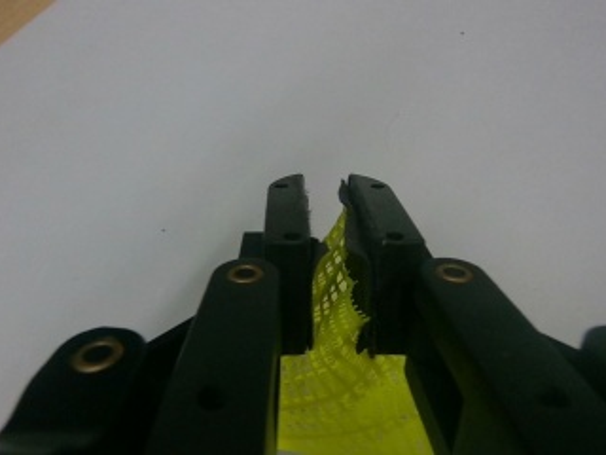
The surface at <459, 230> is at a depth of 14.6 centimetres.
The actual distance between the surface at <241, 57> and the surface at <355, 27> is close to 5.2 centimetres.
From the viewpoint of this photo, the surface at <330, 190> is 15.4 centimetres away.
The z-distance from the camera to the surface at <478, 385> is 5.8 centimetres.
From the lens, the surface at <372, 105> is about 16.7 centimetres away.
The distance between the lens and the surface at <241, 57> is 18.0 centimetres.
